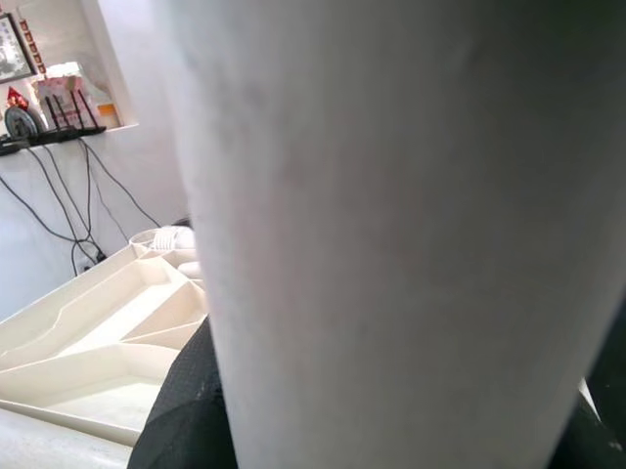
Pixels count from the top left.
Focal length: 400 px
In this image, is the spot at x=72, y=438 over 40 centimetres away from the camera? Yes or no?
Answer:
no
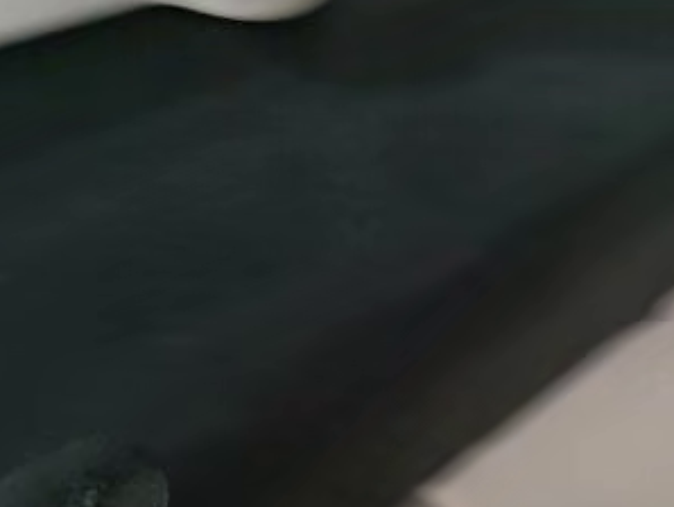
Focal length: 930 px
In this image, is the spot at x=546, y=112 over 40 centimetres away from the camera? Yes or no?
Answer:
no
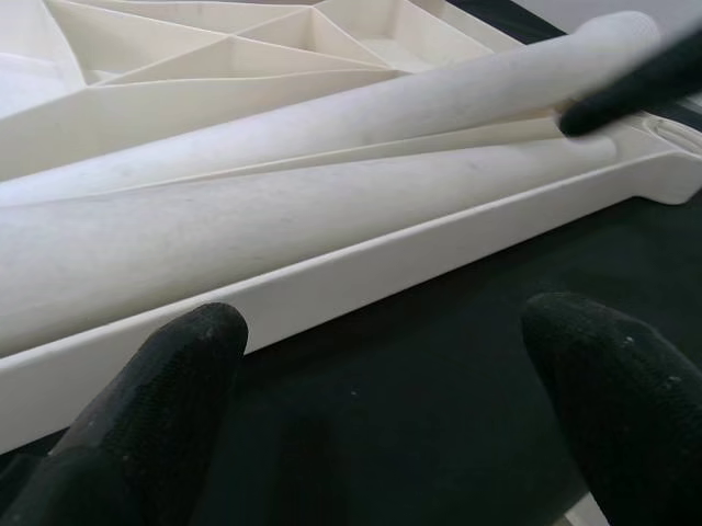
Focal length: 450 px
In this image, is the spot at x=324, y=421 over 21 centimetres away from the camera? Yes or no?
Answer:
no
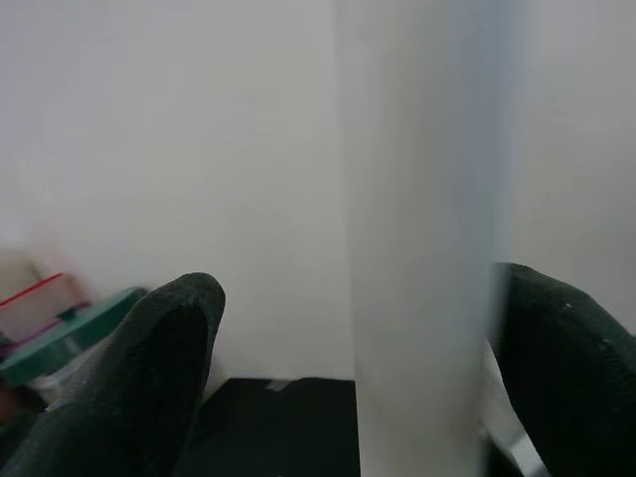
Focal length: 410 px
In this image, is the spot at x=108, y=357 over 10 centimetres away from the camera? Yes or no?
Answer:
no
